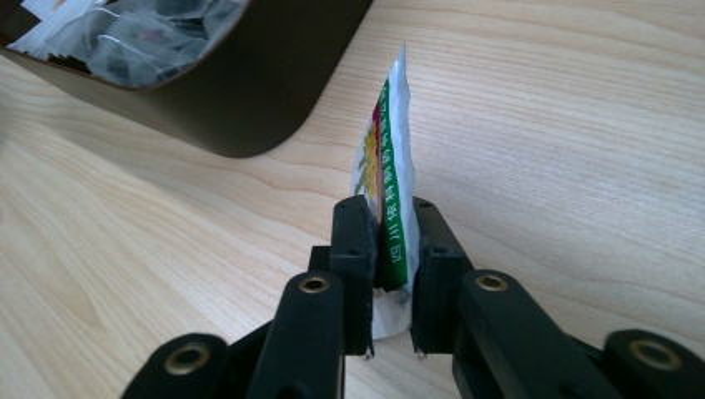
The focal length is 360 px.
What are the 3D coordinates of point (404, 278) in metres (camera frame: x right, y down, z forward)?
(0.012, 0.018, 0.080)

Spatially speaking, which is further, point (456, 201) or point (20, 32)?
point (20, 32)

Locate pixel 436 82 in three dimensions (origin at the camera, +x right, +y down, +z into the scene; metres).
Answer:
(0.040, -0.056, 0.171)

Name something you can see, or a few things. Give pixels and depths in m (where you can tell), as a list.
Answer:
- dark compartment box (250, 92): 0.157 m
- white sachet (388, 167)

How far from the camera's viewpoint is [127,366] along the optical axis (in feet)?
0.579

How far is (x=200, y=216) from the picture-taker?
0.193 metres

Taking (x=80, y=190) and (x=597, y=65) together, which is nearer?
(x=597, y=65)

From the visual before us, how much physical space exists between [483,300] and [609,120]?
11.6 centimetres

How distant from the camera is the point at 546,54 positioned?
0.515 feet

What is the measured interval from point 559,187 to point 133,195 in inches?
8.91

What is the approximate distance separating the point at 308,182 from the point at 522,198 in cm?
9.5

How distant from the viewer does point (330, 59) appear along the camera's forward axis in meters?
0.188

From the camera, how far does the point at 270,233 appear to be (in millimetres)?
174

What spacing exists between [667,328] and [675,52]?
4.10 inches

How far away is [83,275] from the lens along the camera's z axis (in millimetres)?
209

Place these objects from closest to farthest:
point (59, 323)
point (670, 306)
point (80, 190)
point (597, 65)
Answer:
point (670, 306) < point (597, 65) < point (59, 323) < point (80, 190)

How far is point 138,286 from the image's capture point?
0.628 ft

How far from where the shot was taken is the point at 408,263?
80mm
